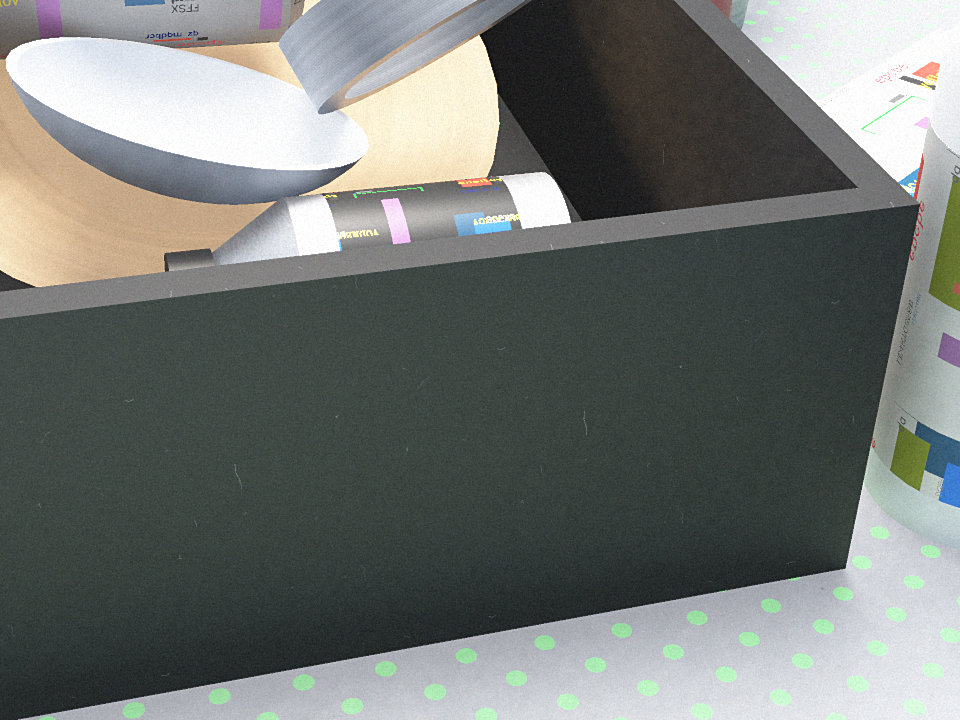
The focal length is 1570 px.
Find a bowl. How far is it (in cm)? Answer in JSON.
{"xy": [182, 119], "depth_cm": 52.4}
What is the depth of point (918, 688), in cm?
41.6
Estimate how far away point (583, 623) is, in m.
0.434
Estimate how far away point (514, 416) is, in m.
0.389
